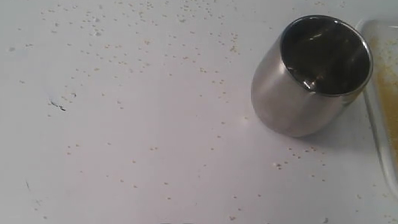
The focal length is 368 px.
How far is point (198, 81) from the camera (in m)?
0.323
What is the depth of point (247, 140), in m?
0.306
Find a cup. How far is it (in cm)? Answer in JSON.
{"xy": [312, 73], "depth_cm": 29.9}
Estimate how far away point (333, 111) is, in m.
0.260
